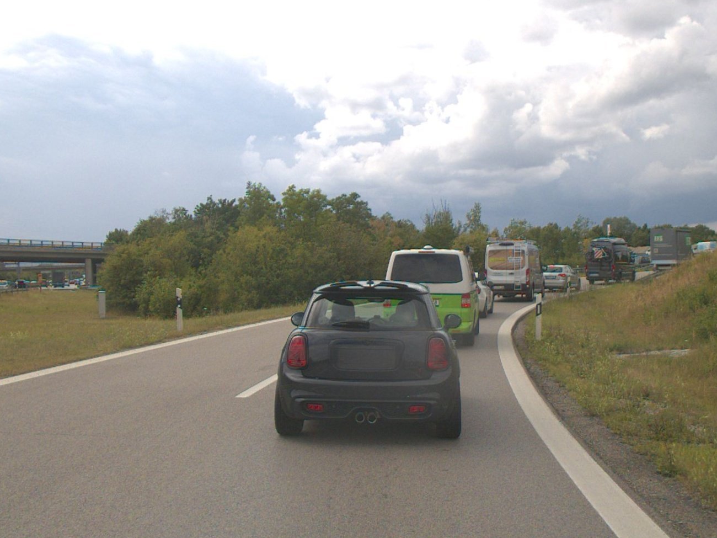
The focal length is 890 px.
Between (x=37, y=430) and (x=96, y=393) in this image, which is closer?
(x=37, y=430)

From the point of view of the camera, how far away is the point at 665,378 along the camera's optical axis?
41.7 ft

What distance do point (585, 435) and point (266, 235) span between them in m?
45.5

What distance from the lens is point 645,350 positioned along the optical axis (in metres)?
17.8

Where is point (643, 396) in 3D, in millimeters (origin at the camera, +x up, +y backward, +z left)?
(-1508, -11104, -3544)

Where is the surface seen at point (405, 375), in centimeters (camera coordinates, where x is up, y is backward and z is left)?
(-89, -778, -41)

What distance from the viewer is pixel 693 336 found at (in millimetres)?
17894

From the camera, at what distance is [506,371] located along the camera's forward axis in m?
13.7

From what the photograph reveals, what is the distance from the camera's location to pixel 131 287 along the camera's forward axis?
4888 centimetres

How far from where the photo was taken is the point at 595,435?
8.91 m

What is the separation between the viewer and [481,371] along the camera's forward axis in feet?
45.4

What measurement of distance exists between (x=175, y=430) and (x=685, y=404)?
6.04m

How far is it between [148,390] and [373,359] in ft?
15.5

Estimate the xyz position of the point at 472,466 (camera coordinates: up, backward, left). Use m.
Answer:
(-1.53, -7.27, -0.93)

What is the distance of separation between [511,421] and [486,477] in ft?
7.85

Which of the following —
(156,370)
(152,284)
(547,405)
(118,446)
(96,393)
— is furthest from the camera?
(152,284)

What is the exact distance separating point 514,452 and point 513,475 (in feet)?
2.68

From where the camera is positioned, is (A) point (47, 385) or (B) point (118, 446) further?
(A) point (47, 385)

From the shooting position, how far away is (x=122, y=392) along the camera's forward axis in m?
11.1

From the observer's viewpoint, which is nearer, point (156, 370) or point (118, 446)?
point (118, 446)

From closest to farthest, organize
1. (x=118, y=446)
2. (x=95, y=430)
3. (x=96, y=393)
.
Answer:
(x=118, y=446) → (x=95, y=430) → (x=96, y=393)

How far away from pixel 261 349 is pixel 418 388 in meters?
10.2

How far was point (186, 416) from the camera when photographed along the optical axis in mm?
9372
